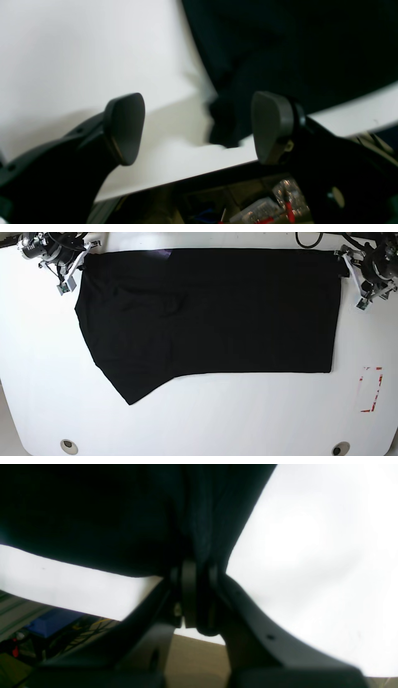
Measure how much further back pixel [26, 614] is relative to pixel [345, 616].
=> about 103 mm
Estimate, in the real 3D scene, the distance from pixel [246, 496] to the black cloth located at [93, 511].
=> about 107 mm
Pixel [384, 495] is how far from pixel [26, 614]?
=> about 414 mm
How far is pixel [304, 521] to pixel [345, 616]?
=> about 91 mm
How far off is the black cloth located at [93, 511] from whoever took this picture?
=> about 123 mm
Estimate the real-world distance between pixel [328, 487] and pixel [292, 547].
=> about 44 mm
